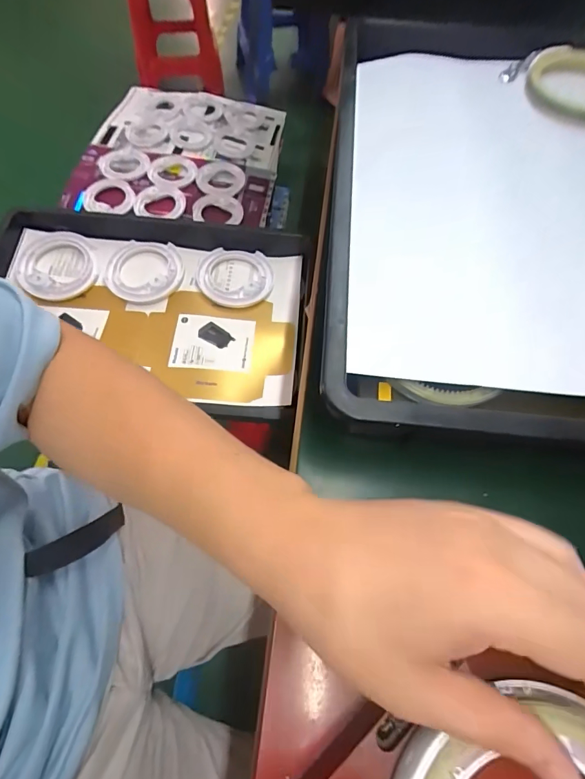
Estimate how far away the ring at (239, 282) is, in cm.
72.0
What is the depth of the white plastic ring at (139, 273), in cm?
70.8
